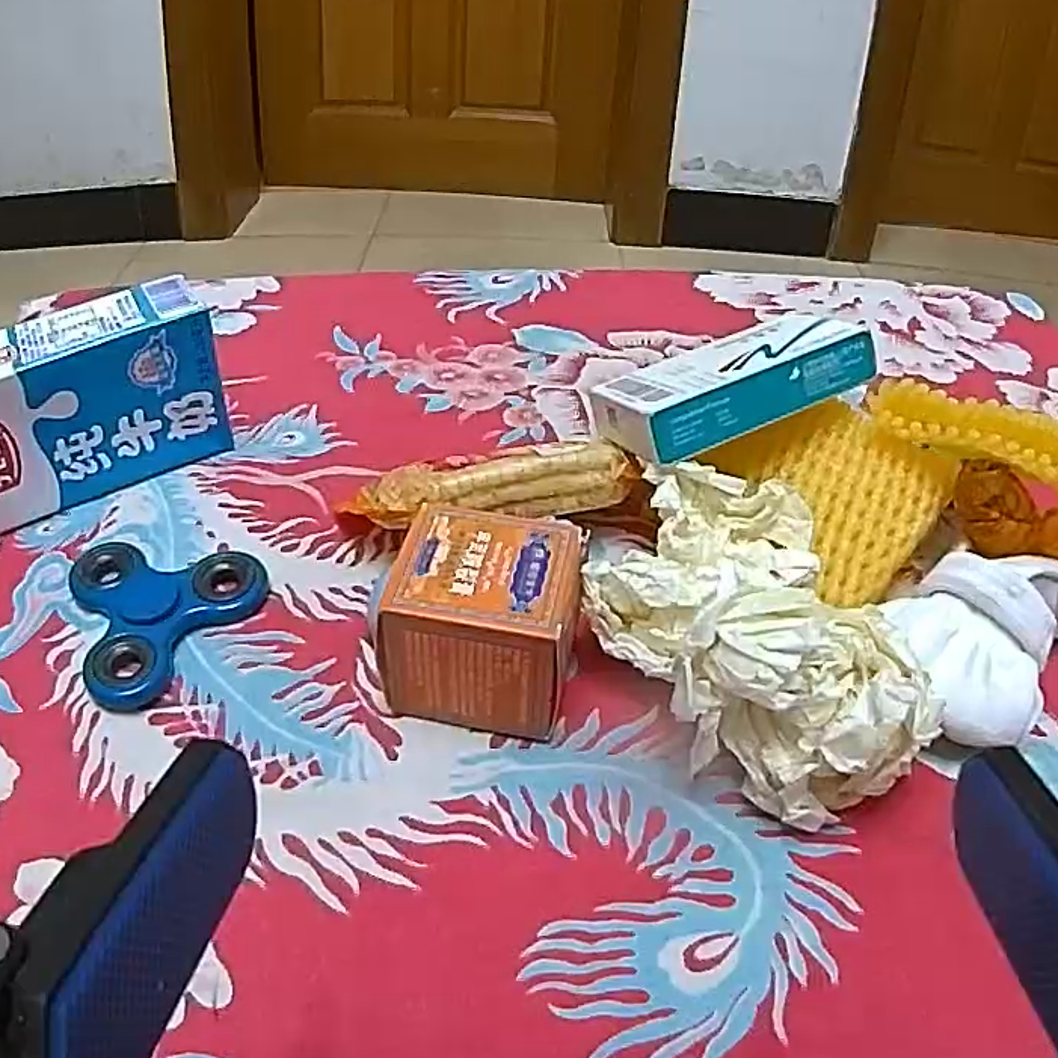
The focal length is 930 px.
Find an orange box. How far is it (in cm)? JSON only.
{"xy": [482, 618], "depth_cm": 23.2}
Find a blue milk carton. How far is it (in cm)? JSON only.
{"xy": [86, 421], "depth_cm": 30.2}
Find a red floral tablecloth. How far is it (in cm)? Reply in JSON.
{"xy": [471, 977], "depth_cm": 20.1}
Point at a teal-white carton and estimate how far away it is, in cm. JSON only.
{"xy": [731, 388], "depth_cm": 29.4}
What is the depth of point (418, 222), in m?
1.84
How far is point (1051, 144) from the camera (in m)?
1.99
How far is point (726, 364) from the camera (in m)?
0.31
